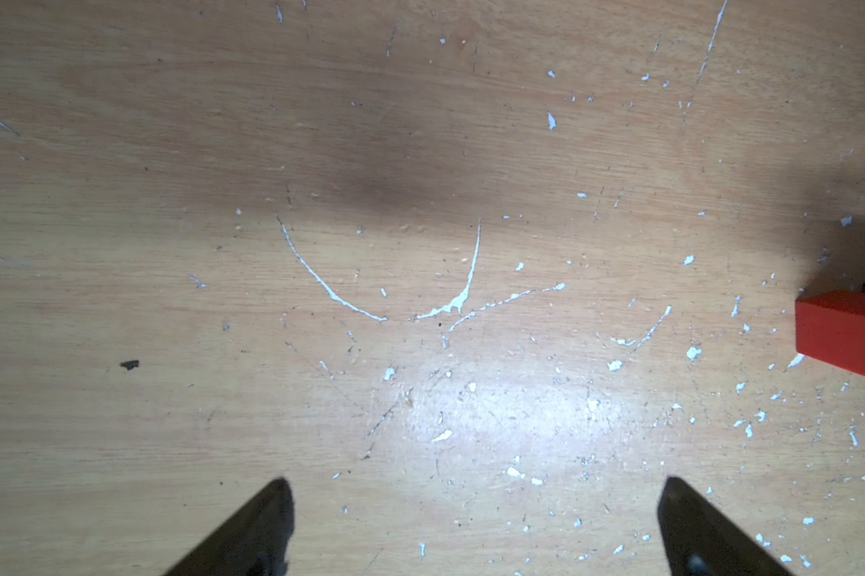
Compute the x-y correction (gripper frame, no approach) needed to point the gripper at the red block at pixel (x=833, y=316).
215 mm right / 26 mm down
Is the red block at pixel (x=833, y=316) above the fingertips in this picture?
Yes
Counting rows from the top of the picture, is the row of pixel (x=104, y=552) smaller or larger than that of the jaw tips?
Larger
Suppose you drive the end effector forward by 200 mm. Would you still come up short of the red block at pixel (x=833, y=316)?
No
